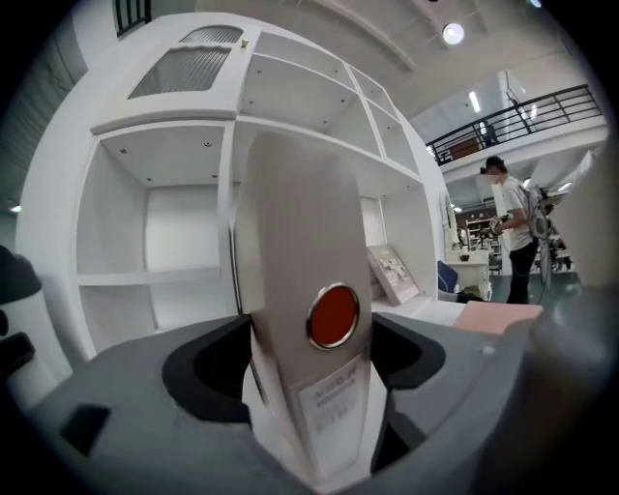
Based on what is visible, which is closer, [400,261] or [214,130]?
[214,130]

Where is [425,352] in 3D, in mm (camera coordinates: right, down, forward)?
(44, 41, 39)

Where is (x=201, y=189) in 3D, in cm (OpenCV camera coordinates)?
(-31.8, -15.8, 36.2)

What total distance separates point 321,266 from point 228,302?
16.6 centimetres

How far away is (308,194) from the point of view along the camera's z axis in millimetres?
62

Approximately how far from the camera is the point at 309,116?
498 mm

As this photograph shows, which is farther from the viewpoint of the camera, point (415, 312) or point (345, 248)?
point (415, 312)

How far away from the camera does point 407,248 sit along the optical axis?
603 mm

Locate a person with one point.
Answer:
(513, 226)

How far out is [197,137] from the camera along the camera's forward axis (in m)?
0.188

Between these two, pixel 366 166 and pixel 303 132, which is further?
pixel 366 166

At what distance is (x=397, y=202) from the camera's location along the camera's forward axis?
0.633 m

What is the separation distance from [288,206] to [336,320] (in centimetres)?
5.5

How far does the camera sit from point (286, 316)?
0.176 feet

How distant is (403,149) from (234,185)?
729mm

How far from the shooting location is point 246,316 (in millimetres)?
84

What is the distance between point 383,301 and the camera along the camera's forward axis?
0.571m

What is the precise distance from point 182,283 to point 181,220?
17.7 cm
